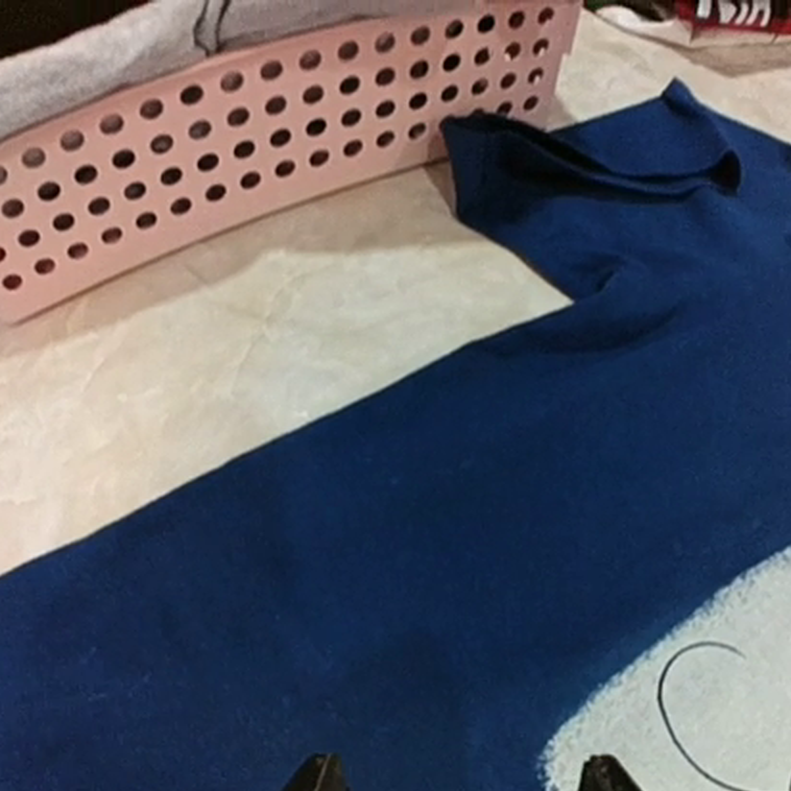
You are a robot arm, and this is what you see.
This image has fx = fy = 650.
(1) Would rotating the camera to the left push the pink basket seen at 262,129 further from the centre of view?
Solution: no
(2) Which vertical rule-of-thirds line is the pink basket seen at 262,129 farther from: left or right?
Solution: right
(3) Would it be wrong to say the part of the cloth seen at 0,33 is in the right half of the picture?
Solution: yes
